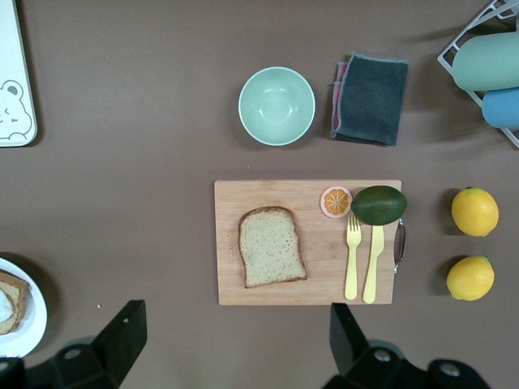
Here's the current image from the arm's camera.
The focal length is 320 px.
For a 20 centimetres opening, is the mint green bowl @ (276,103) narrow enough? Yes
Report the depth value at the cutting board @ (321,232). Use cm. 56.6 centimetres
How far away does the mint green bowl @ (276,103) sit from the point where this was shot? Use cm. 52.6 centimetres
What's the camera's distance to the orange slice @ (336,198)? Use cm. 55.0 centimetres
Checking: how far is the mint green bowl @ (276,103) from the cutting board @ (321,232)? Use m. 0.240 metres
